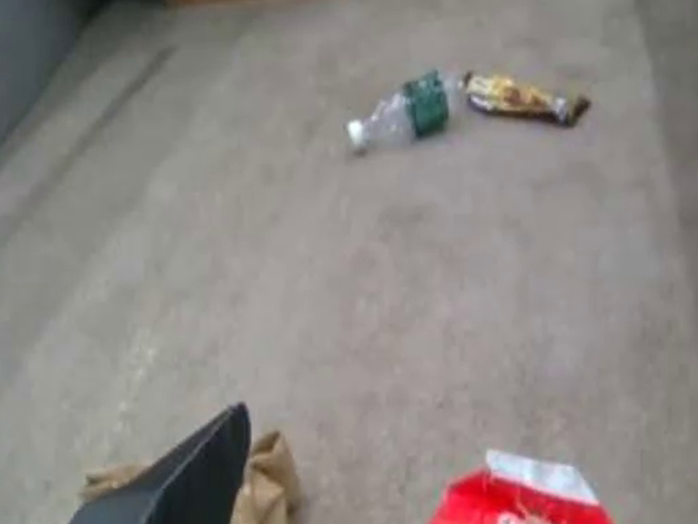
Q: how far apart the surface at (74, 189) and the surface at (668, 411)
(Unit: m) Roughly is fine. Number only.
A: 0.91
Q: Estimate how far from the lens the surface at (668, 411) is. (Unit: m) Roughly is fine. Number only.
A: 0.56
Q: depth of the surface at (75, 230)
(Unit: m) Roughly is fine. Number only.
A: 1.03
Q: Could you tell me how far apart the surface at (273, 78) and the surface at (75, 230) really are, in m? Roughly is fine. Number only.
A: 0.40
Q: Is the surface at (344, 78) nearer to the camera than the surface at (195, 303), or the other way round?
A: surface at (195, 303)
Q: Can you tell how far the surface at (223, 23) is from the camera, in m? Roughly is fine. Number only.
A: 1.52
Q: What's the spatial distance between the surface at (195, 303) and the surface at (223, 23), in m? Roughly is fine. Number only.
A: 0.80
